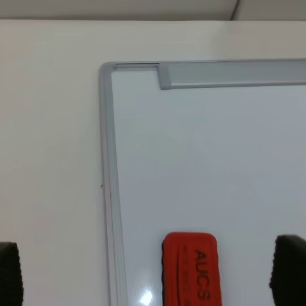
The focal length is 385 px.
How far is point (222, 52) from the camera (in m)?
0.51
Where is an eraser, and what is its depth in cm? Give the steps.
Position in the image: (192, 268)
Opposite edges: (162, 268), (218, 268)
Span in pixels = 218 − 162 = 56 px
Physical span ≈ 4.9 cm
Depth = focal length × physical span / span in pixels = 385 × 4.9 / 56 = 33.7 cm
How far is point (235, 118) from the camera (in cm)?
45.4
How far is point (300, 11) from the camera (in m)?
0.54
